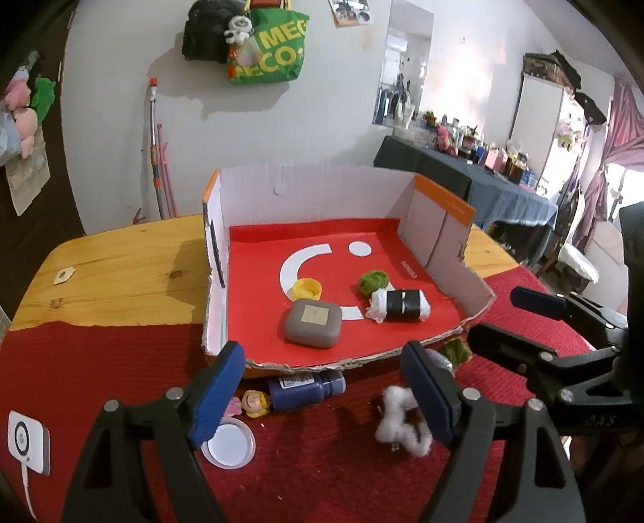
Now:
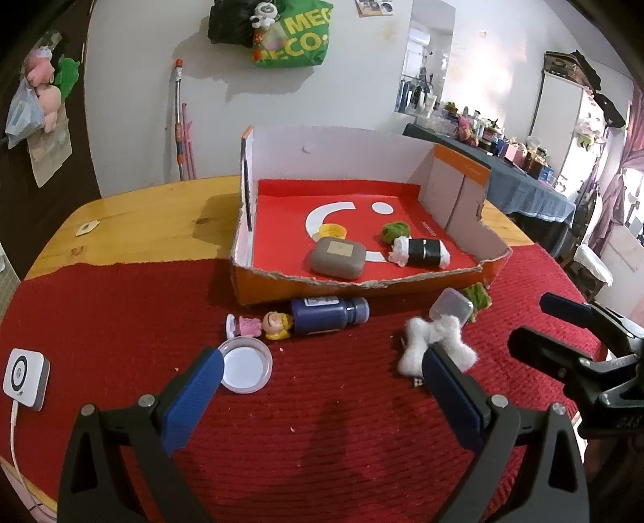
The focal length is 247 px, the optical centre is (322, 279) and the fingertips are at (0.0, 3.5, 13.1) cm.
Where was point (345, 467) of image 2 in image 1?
out of view
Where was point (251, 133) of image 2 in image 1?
[218, 180]
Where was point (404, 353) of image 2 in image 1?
[381, 422]
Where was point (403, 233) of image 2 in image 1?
[381, 284]
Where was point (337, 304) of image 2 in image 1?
[312, 383]
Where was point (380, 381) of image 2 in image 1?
[359, 449]
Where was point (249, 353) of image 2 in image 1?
[233, 430]
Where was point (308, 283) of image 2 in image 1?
[282, 370]
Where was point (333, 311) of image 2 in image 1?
[309, 389]
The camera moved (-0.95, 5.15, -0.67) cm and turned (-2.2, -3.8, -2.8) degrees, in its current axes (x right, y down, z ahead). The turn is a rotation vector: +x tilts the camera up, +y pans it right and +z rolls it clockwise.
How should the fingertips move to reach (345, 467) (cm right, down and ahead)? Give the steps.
In image 1: out of view, so can't triangulate
Estimated depth ≈ 11.7 cm
Right of the camera ≈ 1.4 cm
Down from the camera ≈ 11.4 cm
From the fingertips = (right, down, depth) − fingertips = (1.4, 11.4, 11.7) − (0.0, 3.5, 13.1) = (1.4, 7.9, -1.4) cm
Between the fingers? no
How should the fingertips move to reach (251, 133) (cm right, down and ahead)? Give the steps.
In image 1: (218, 180)
Lens distortion: too large to triangulate
Estimated depth ≈ 24.7 cm
Right of the camera ≈ -8.4 cm
Down from the camera ≈ -17.2 cm
From the fingertips = (right, down, depth) − fingertips = (-8.4, -17.2, 24.7) − (0.0, 3.5, 13.1) = (-8.4, -20.7, 11.6) cm
Between the fingers? no
